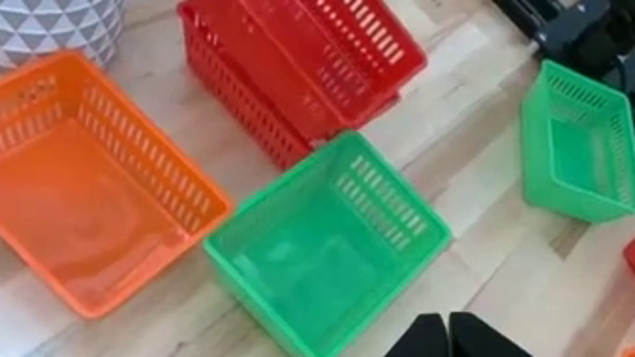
what's the gap in depth from pixel (55, 51) to pixel (547, 29)
Measure in centimeters. -> Compared with pixel (55, 51), pixel (547, 29) is farther from the lens by 28.3 cm.
Depth reading at pixel (419, 158)? Measure in centimeters. -> Relative to the camera, pixel (419, 158) sits at a depth of 56.3 cm.
Which is the closer of the two, pixel (630, 32) or pixel (38, 31)? -> In this photo, of pixel (630, 32) and pixel (38, 31), the one closer to the camera is pixel (38, 31).
I need to know: is pixel (123, 275) over 60 cm from the camera? Write 1 for yes and 0 for no. -> 0
At what distance from the camera does pixel (461, 0) appear? Measure in centimeters. -> The camera sees pixel (461, 0) at a depth of 70.6 cm.
